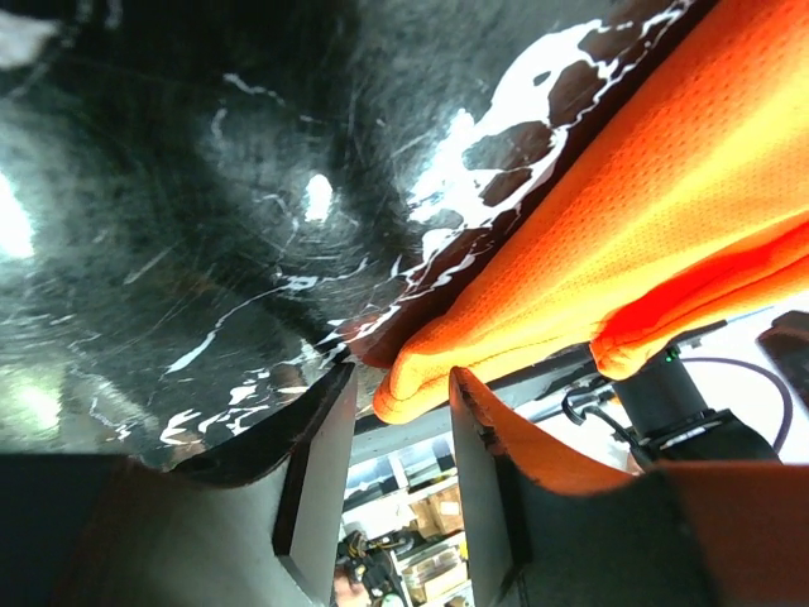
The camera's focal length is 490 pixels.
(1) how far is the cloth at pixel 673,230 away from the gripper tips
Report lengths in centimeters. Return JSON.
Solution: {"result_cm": 8.2}
